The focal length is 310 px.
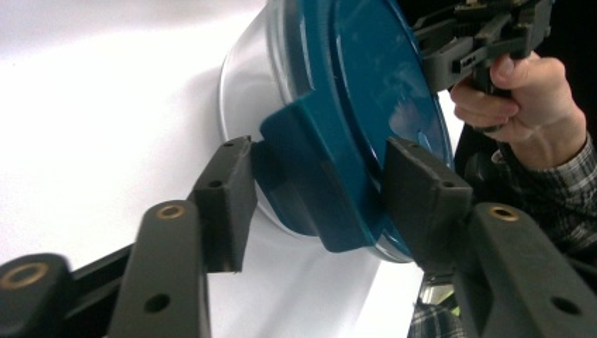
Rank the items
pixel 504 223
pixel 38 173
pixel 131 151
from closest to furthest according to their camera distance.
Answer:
pixel 504 223
pixel 38 173
pixel 131 151

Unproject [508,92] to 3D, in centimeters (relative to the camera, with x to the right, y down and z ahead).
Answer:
(16.8, -6.1, 24.2)

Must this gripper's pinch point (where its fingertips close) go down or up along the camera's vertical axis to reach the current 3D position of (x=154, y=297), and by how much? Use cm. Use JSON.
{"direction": "down", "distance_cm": 1.8}

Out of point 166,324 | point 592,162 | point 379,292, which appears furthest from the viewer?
point 592,162

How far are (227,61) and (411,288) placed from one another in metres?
0.203

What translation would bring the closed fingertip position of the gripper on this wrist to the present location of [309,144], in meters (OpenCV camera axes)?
(-0.007, -0.010, -0.018)

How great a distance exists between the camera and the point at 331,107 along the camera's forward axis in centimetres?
9.8

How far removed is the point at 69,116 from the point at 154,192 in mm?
41

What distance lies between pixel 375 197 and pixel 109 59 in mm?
124

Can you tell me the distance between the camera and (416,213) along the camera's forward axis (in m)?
0.083

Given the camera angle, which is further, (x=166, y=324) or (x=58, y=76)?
(x=58, y=76)

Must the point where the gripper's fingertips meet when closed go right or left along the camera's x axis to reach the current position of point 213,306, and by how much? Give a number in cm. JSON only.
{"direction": "left", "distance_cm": 4.4}

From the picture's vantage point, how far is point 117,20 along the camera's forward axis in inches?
5.49

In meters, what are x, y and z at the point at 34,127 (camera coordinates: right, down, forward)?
(-0.090, -0.014, 0.103)

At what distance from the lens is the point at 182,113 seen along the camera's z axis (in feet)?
0.478

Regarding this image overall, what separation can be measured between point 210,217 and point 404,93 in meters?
0.122

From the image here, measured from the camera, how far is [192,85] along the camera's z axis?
155 millimetres

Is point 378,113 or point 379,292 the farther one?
point 379,292

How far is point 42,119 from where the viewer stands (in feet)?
0.347

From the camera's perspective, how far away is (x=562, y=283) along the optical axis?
0.162 ft

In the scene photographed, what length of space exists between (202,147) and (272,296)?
78mm

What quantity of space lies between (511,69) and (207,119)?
199 millimetres

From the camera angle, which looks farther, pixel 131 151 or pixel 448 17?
pixel 448 17

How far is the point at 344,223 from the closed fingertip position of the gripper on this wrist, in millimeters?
20

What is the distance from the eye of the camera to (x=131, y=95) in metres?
0.131

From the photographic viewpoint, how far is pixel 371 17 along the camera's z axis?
14.7cm

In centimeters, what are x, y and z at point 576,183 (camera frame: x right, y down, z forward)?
(26.9, 1.4, 29.4)
